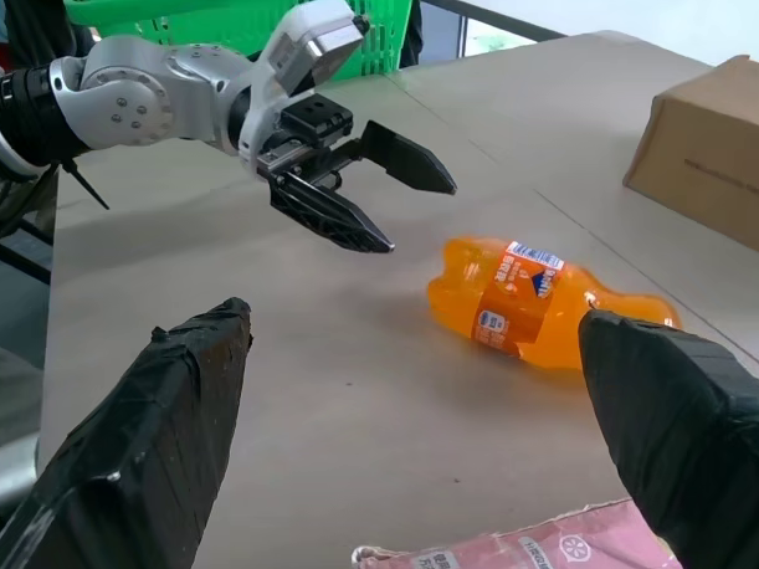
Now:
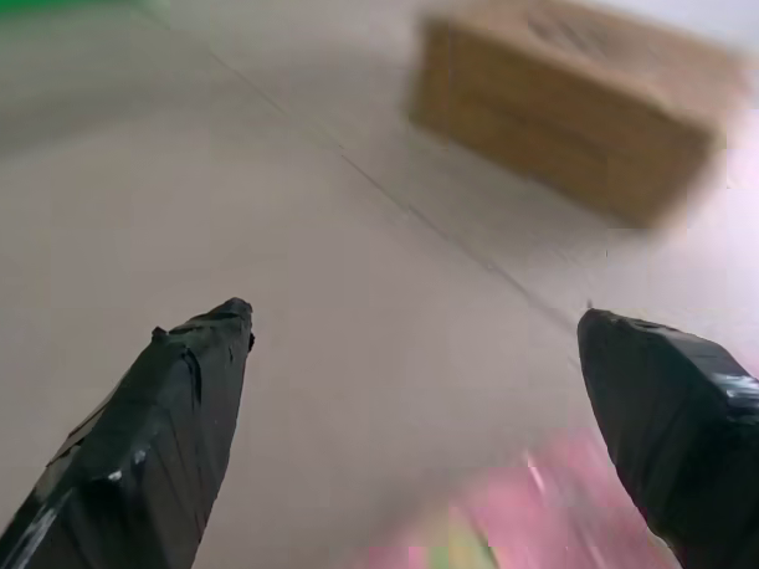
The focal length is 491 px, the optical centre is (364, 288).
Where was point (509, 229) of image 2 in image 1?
[727, 283]
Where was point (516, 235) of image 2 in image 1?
[734, 289]
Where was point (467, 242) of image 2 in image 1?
[681, 290]
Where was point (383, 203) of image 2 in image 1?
[597, 247]
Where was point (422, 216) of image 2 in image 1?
[635, 263]
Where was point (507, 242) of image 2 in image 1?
[724, 295]
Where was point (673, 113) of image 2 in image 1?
out of view
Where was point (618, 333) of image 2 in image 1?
on the gripper
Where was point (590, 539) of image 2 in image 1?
out of view
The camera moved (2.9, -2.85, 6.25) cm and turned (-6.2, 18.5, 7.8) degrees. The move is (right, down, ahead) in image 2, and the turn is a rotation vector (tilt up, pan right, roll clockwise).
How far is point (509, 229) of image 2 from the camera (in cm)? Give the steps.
Match in image 1: (727, 283)
Lens distortion: small
Without the rotation = (727, 283) rotated by (6.2, -18.5, -7.8) degrees = (519, 202)
Disparity in y = 202 - 229 = -27 px
Pixels from centre = 202 - 288 = -86 px
Depth = (focal length · move down - pixels from centre · move ahead) / disparity = (491 · (-2.85) - (-86) · 6.25) / (-27) = (-1399.35 - (-537.5)) / (-27) = -861.85 / (-27) = 31.9 cm
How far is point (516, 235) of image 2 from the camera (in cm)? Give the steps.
Match in image 1: (734, 289)
Lens distortion: small
Without the rotation = (734, 289) rotated by (6.2, -18.5, -7.8) degrees = (525, 206)
Disparity in y = 206 - 235 = -29 px
Pixels from centre = 206 - 288 = -82 px
Depth = (focal length · move down - pixels from centre · move ahead) / disparity = (491 · (-2.85) - (-82) · 6.25) / (-29) = (-1399.35 - (-512.5)) / (-29) = -886.85 / (-29) = 30.6 cm
